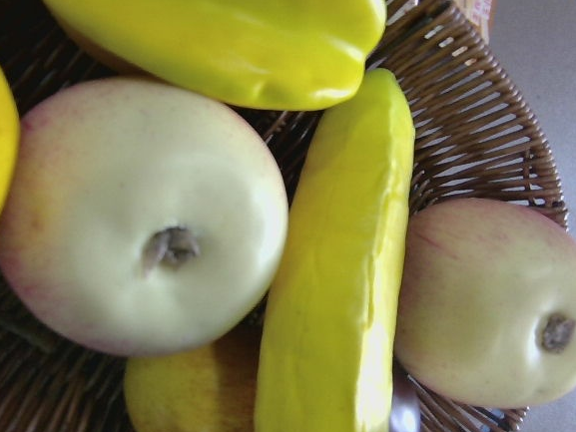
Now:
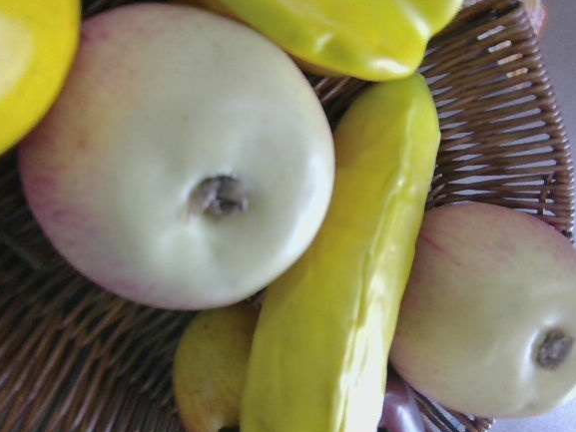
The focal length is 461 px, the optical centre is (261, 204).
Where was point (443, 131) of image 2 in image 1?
[415, 129]
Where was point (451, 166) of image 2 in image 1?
[431, 161]
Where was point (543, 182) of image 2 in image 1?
[522, 159]
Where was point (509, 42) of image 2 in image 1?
[451, 38]
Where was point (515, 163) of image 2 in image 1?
[490, 146]
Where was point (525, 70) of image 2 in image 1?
[474, 60]
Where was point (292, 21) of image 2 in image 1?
[225, 78]
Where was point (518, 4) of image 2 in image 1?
[449, 3]
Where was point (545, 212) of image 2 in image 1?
[532, 187]
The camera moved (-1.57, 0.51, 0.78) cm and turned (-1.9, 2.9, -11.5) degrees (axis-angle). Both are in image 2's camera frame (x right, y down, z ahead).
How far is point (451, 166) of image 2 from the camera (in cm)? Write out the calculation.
Same point in image 1: (431, 161)
Lens distortion: small
Without the rotation = (431, 161) rotated by (1.9, -2.9, 11.5) degrees = (412, 178)
Parallax in x = 412 - 451 = -39 px
Pixels from centre = 412 - 261 = 151 px
Depth = (focal length × move right - pixels from centre × move ahead) / parallax = (461 × (-1.57) - 151 × 0.78) / (-39) = (-723.77 - 117.78) / (-39) = -841.55 / (-39) = 21.6 cm
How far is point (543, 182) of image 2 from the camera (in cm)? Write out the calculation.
Same point in image 1: (522, 159)
Lens distortion: small
Without the rotation = (522, 159) rotated by (1.9, -2.9, 11.5) degrees = (498, 194)
Parallax in x = 498 - 543 = -45 px
Pixels from centre = 498 - 261 = 237 px
Depth = (focal length × move right - pixels from centre × move ahead) / parallax = (461 × (-1.57) - 237 × 0.78) / (-45) = (-723.77 - 184.86) / (-45) = -908.63 / (-45) = 20.2 cm
